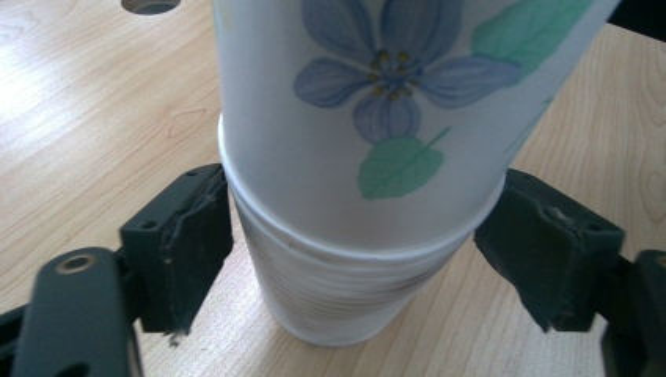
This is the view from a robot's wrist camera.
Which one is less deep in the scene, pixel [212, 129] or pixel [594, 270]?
pixel [594, 270]
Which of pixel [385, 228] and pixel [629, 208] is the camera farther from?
That's pixel [629, 208].
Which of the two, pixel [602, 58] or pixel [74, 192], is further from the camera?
Pixel [602, 58], it's more distant.
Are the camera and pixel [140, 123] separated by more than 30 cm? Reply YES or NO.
NO.
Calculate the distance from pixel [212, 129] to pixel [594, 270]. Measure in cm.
Roughly 20.7 cm in a straight line.
